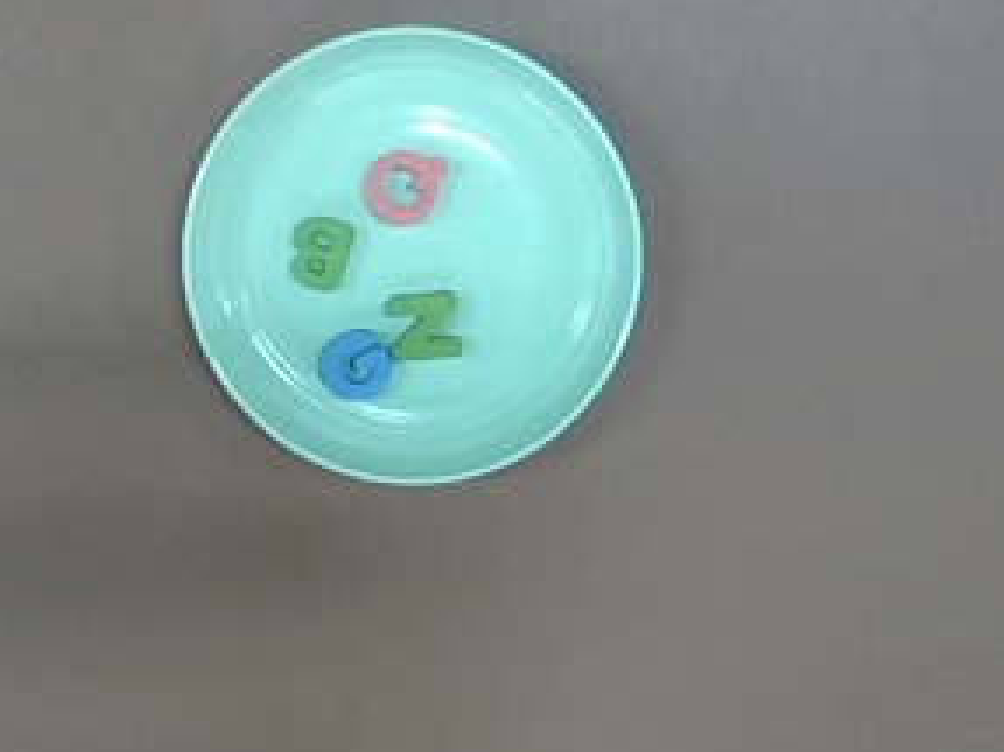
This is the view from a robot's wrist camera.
Query: Can I get the width of the green plate?
Result: About 19.8 centimeters.
Query: Estimate depth: the green plate.
Result: 60.3 centimeters or so.
